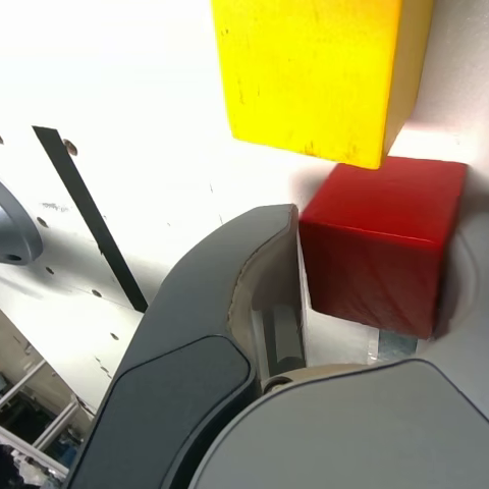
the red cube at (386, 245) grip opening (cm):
3.8
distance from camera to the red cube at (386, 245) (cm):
10.0
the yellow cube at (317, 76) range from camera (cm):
8.2
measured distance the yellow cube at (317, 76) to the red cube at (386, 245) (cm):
4.3
